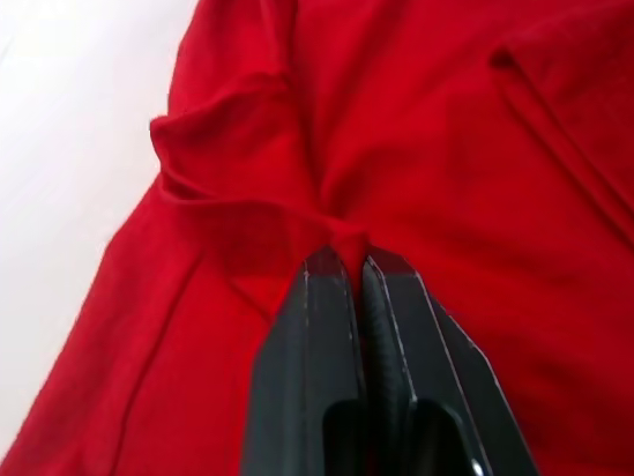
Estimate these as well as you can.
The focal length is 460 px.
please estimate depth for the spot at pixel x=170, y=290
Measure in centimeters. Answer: 12.5
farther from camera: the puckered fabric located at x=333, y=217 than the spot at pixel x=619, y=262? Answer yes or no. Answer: yes
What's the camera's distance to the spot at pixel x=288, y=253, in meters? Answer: 0.114
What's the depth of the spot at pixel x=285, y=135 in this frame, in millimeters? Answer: 137
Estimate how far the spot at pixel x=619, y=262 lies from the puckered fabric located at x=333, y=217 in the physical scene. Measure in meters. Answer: 0.061
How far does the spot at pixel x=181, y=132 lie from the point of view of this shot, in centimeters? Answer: 14.6
